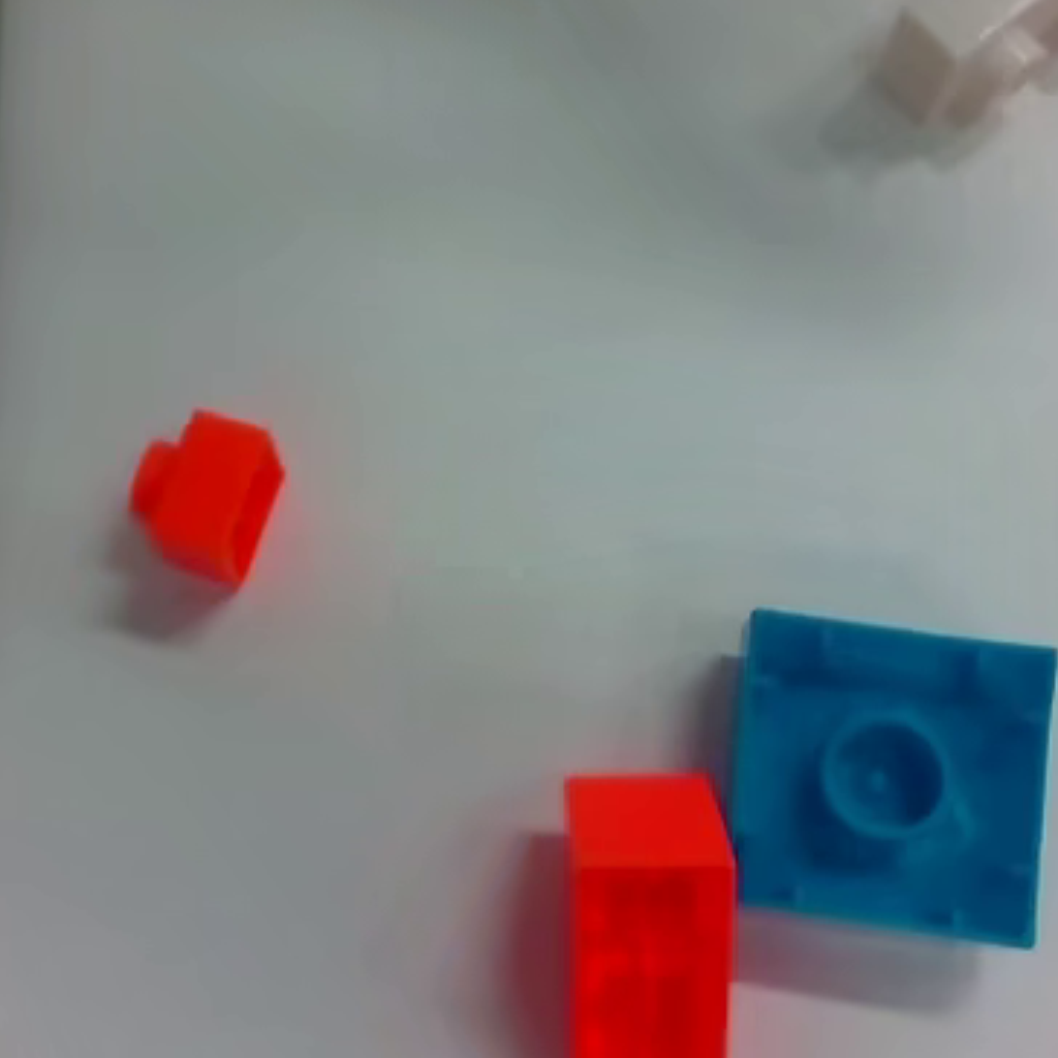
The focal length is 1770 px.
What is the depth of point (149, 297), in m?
0.221
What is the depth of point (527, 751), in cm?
20.3
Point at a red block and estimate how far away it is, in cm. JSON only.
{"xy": [649, 841], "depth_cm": 17.9}
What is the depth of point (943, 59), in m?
0.203
